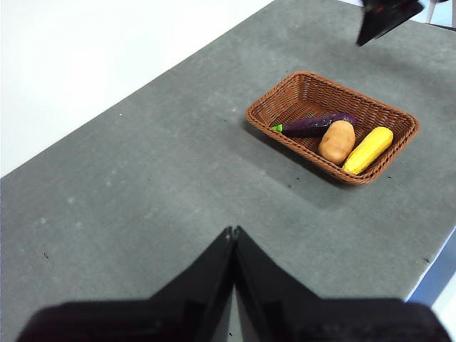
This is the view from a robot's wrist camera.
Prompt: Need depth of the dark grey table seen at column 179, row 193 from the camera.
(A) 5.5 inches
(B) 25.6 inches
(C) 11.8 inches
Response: B

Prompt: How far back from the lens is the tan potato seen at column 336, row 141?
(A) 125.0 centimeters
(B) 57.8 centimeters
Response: B

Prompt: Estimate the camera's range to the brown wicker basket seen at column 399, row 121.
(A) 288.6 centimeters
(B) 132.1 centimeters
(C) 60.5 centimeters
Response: C

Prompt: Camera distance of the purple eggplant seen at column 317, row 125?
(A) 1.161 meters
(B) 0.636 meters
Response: B

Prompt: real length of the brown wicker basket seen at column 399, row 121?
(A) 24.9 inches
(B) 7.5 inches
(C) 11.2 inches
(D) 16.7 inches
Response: C

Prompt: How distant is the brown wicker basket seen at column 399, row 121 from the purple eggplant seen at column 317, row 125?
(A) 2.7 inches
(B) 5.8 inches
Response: B

